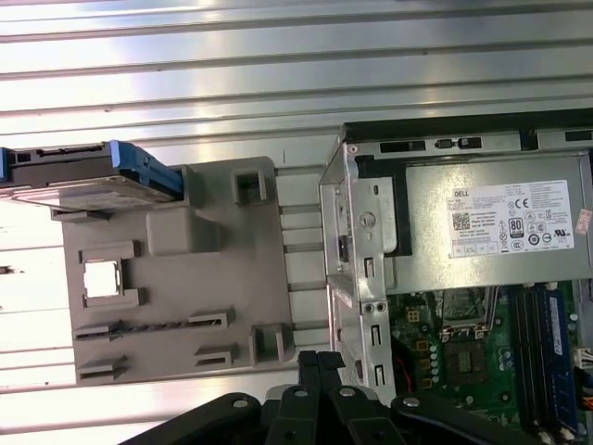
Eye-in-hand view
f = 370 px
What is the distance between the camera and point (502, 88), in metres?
0.389
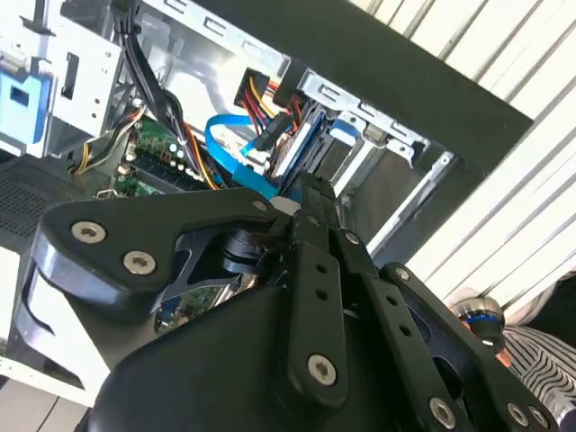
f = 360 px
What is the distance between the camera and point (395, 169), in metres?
0.313
